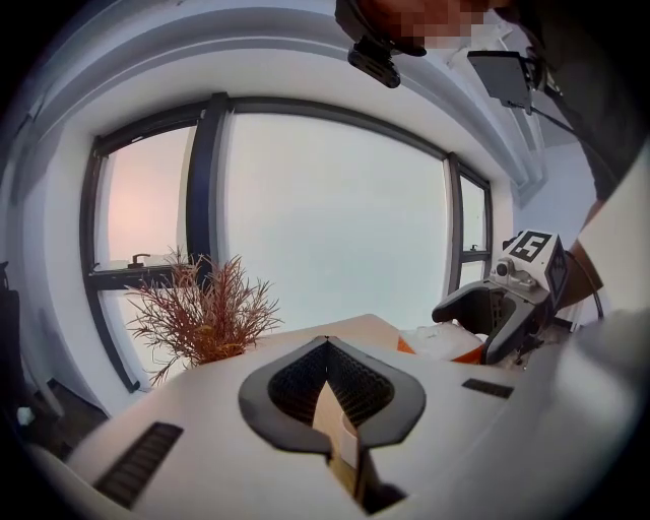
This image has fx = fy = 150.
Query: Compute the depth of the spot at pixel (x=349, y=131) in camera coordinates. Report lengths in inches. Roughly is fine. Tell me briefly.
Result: Estimated at 29 inches.
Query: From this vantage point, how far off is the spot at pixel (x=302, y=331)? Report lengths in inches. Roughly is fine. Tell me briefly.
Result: Somewhere near 19 inches.
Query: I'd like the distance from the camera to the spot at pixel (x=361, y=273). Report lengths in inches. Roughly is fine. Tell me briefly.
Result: Maybe 35 inches.
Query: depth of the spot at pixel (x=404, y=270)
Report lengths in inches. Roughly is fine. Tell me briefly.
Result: About 39 inches.
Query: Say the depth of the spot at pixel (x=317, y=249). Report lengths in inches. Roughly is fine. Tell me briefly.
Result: Somewhere near 31 inches.
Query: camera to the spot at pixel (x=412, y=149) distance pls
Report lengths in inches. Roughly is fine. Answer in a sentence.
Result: The depth is 35 inches.
